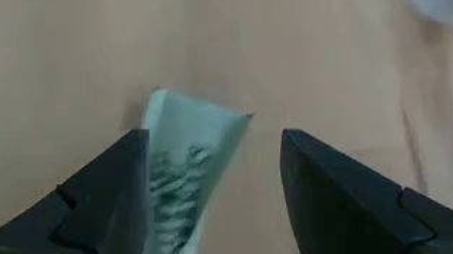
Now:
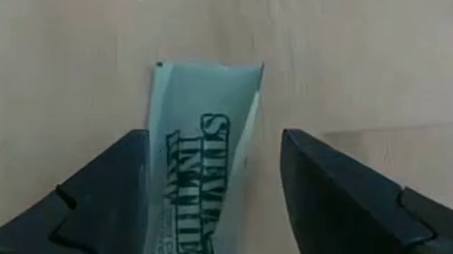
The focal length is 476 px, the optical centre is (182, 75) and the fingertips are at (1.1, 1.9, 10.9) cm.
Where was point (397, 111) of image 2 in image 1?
[342, 136]
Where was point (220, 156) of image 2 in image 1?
[198, 183]
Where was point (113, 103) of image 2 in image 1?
[102, 128]
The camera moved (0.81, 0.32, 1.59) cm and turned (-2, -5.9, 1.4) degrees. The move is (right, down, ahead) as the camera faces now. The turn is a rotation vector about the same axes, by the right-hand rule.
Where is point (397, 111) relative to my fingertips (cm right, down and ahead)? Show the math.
Match in image 1: (342, 136)
Lens distortion: small
Without the rotation = (342, 136) rotated by (2, 5.9, -1.4) degrees = (399, 117)
Disparity in y = 117 − 111 = 6 px, too small to triangulate
Depth by eye ≈ 12.2 cm
Right of the camera = (x − centre x) × depth ÷ focal length = (397 − 182) × 12.2 ÷ 476 = 5.5 cm
Down from the camera = (y − centre y) × depth ÷ focal length = (111 − 75) × 12.2 ÷ 476 = 0.9 cm
Offset = (right, down, depth) − fingertips = (5.5, 0.9, 12.2) − (1.1, 1.9, 10.9) = (4.4, -1.0, 1.3) cm
Would the fingertips close on that exact spot? no
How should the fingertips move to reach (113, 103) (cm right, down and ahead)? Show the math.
Match in image 1: (102, 128)
Lens distortion: small
Without the rotation = (102, 128) rotated by (2, 5.9, -1.4) degrees = (153, 112)
Disparity in x = 153 − 113 = 40 px
Pixels from centre = 153 − 182 = -29 px
Depth = (focal length × move right − pixels from centre × move ahead) ÷ disparity = (476 × 0.81 − (-29) × 1.59) ÷ 40 = (385.56 − (-46.11)) ÷ 40 = 431.67 ÷ 40 = 10.8 cm
Right of the camera = (x − centre x) × depth ÷ focal length = (113 − 182) × 10.8 ÷ 476 = -1.6 cm
Down from the camera = (y − centre y) × depth ÷ focal length = (103 − 75) × 10.8 ÷ 476 = 0.6 cm
Offset = (right, down, depth) − fingertips = (-1.6, 0.6, 10.8) − (1.1, 1.9, 10.9) = (-2.7, -1.3, -0.1) cm
Would the fingertips close on that exact spot? maybe
